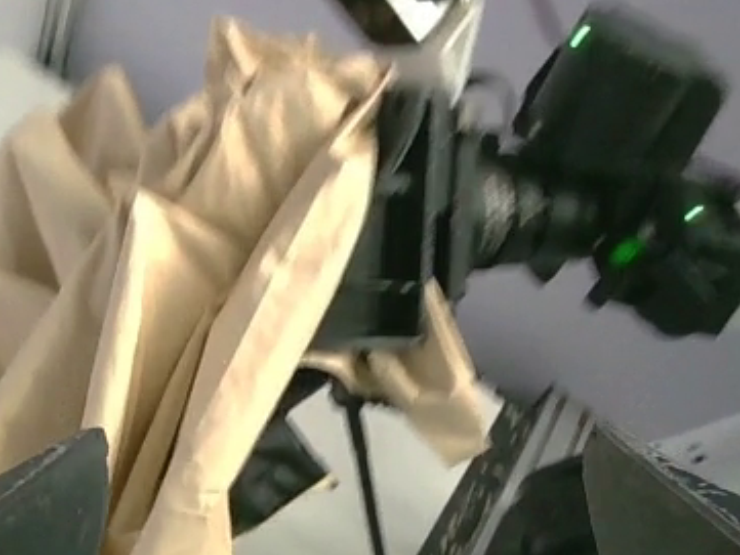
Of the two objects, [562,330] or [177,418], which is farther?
[562,330]

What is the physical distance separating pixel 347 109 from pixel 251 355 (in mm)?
101

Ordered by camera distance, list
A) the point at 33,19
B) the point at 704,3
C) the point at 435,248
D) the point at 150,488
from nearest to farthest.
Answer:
the point at 150,488
the point at 435,248
the point at 704,3
the point at 33,19

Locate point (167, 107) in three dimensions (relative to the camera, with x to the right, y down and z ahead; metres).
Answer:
(-0.242, -0.202, 0.964)

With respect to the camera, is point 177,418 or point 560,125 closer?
point 177,418

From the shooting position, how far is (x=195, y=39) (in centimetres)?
91.6

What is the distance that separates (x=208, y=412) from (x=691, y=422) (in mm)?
739

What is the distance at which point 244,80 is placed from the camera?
0.286 metres

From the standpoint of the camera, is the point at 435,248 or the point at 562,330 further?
the point at 562,330

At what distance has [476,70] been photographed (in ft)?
2.629

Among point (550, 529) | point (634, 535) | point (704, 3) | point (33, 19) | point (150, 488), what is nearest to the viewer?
point (634, 535)

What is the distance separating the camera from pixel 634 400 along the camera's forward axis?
34.03 inches

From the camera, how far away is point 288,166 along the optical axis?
280 mm

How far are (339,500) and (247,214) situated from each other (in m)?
0.410

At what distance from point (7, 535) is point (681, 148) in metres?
0.335

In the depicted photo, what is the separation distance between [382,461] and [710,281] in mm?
375

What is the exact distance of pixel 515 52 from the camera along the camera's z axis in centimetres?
77.8

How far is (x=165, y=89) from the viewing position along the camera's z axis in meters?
0.956

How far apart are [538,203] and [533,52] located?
45.7 cm

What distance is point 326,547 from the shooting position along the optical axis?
1.947 ft

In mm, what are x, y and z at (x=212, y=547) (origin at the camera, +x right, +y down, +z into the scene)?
(-46, 78, 227)

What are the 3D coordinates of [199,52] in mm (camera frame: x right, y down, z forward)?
(-193, -254, 920)

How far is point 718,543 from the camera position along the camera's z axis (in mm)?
91
